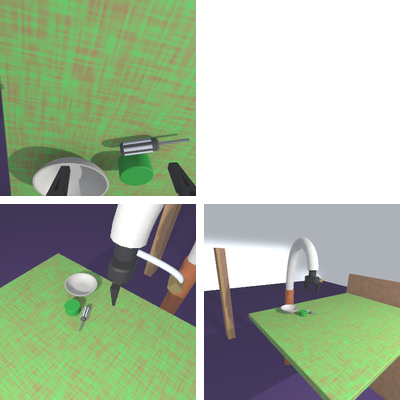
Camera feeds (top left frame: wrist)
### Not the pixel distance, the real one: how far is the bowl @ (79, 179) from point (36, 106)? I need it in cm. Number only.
16.5

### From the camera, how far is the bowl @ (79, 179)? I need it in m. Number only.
0.313

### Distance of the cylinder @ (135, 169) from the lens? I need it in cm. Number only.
25.4

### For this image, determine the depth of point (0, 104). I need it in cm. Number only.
137.4

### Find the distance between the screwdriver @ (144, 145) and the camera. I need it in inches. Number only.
9.6

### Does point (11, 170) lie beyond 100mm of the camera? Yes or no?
yes

